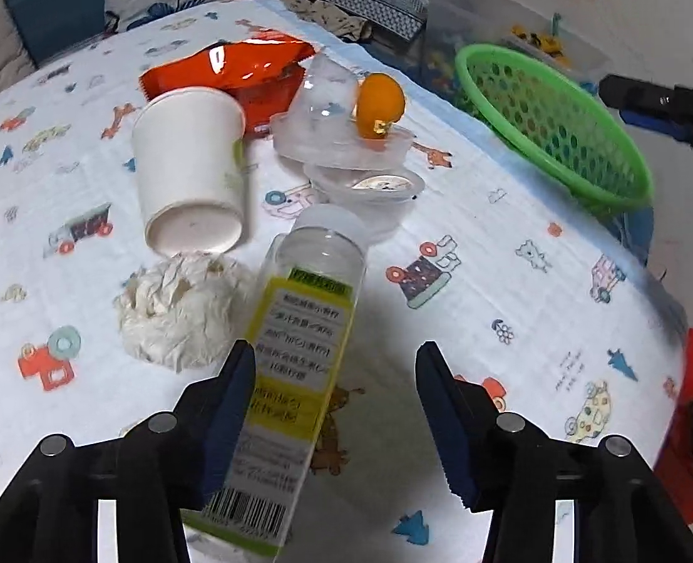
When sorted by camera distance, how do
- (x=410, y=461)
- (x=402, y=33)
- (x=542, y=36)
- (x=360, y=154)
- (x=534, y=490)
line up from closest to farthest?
1. (x=534, y=490)
2. (x=410, y=461)
3. (x=360, y=154)
4. (x=542, y=36)
5. (x=402, y=33)

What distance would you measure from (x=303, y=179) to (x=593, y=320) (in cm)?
22.1

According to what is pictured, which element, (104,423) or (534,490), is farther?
(104,423)

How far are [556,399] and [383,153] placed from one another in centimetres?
18.2

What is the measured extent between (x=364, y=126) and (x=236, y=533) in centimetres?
21.9

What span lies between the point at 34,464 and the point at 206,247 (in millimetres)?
162

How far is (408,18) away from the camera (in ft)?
2.803

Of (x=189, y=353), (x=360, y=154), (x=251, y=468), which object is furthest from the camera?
(x=360, y=154)

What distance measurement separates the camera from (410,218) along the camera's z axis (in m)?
0.244

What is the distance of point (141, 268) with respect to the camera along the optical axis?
7.87 inches

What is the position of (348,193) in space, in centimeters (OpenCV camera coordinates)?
(0.1, -4.8, 20.8)

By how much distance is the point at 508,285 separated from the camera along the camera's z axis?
0.226 m

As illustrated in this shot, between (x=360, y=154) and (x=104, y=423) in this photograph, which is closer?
(x=104, y=423)

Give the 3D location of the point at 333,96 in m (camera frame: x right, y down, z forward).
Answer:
(-0.007, -0.109, 0.210)

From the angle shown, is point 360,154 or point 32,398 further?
point 360,154

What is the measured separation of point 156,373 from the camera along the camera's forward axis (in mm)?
172

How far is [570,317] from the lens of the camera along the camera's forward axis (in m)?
0.220

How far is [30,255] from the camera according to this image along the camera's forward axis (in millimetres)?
191

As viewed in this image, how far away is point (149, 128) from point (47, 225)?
109 millimetres

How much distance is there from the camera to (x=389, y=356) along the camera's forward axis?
7.65 inches

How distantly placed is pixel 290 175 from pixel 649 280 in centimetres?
29.7

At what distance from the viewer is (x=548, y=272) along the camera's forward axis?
0.774ft

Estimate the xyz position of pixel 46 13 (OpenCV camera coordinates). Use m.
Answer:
(-0.841, -0.731, 0.620)
